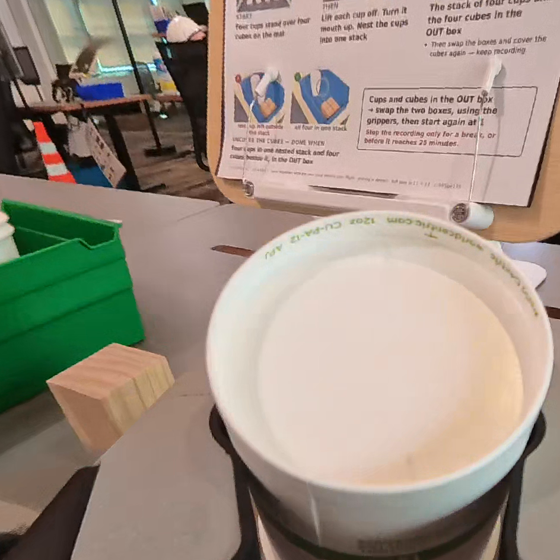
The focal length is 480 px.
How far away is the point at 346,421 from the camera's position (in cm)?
7.9

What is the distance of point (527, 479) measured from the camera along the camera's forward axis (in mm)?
72

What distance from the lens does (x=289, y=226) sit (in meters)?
0.741

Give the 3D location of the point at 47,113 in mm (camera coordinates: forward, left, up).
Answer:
(4466, 1664, 1139)

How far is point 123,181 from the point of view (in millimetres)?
4654

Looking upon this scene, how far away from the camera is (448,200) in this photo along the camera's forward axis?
0.323m

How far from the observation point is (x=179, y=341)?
0.459m

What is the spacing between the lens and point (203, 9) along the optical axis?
555.8 cm

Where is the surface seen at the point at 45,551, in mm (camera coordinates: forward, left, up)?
(73, 35, -41)

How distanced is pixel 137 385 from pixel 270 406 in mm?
251

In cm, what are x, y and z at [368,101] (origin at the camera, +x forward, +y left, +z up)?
(38.0, -6.8, 12.3)

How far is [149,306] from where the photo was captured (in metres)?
0.543

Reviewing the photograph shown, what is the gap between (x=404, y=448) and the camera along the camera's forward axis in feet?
0.242
